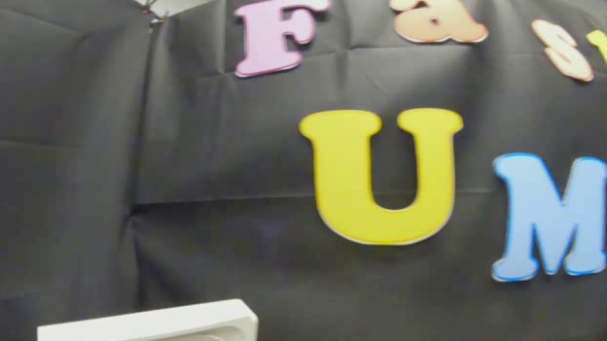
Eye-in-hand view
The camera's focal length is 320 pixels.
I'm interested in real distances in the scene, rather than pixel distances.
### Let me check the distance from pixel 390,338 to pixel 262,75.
81.0 centimeters

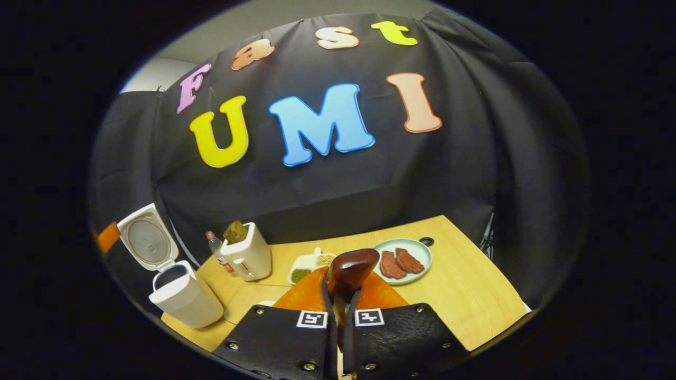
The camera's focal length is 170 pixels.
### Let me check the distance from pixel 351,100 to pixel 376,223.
54.9 centimeters

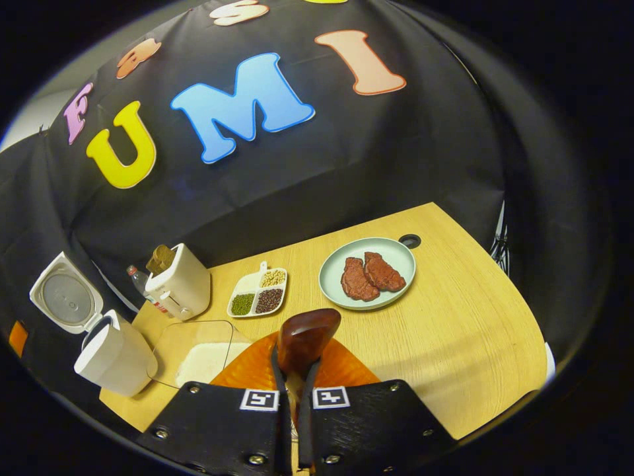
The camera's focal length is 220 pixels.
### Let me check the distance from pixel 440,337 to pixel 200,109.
75.4 centimeters

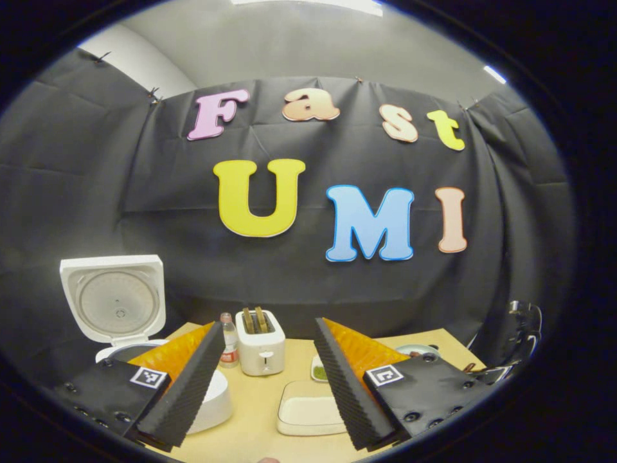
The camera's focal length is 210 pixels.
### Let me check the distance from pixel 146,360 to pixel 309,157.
82.4 centimeters

